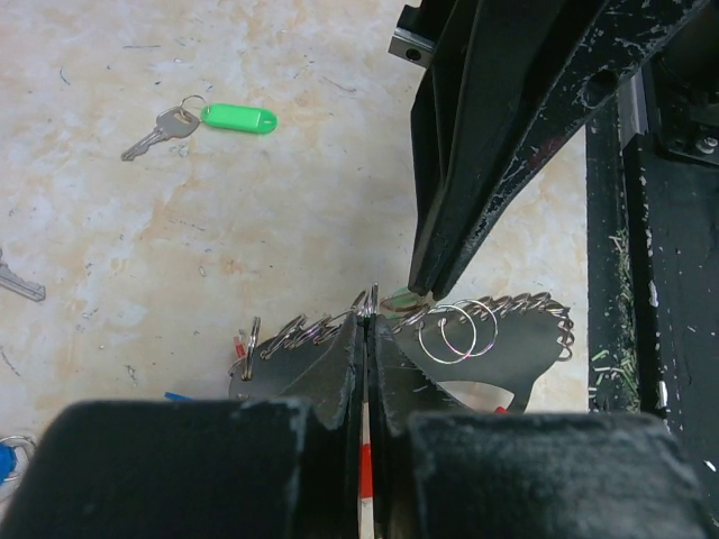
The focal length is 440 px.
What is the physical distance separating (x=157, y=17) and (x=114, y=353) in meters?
0.260

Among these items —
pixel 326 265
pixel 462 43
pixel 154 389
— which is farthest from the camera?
pixel 326 265

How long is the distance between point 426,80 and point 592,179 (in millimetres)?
229

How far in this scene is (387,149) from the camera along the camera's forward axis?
297mm

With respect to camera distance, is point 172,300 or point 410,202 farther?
point 410,202

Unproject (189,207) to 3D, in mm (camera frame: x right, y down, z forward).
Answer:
(-102, -37, 255)

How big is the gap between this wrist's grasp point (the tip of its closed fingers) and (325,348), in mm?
81

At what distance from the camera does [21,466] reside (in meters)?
0.184

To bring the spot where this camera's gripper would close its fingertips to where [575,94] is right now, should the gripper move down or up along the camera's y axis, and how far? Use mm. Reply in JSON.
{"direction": "up", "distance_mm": 65}

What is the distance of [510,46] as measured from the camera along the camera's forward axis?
0.112 meters

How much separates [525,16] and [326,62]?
0.824ft

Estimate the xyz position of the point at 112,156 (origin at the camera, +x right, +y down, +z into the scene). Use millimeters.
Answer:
(-153, -69, 263)

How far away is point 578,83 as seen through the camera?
0.113m

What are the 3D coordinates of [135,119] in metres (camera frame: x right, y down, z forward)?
(-0.147, -0.097, 0.279)

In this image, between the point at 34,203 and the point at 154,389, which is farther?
the point at 34,203

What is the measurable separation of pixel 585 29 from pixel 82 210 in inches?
10.02

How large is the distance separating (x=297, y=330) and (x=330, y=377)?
0.139m

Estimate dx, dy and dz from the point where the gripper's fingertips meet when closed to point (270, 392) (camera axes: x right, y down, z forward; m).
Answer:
(-0.047, 0.040, 0.062)

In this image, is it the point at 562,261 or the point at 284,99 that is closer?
the point at 562,261

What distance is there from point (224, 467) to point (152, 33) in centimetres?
37.1

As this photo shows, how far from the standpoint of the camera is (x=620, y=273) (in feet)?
0.977

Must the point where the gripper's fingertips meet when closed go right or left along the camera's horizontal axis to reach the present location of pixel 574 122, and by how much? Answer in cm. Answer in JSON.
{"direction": "right", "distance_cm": 5.6}

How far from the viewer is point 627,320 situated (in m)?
0.282

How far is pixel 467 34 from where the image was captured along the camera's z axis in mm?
138

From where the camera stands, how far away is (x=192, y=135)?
0.916ft

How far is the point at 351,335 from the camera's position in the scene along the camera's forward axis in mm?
121

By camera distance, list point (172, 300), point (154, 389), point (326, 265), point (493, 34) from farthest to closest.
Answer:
point (326, 265) > point (172, 300) > point (154, 389) > point (493, 34)
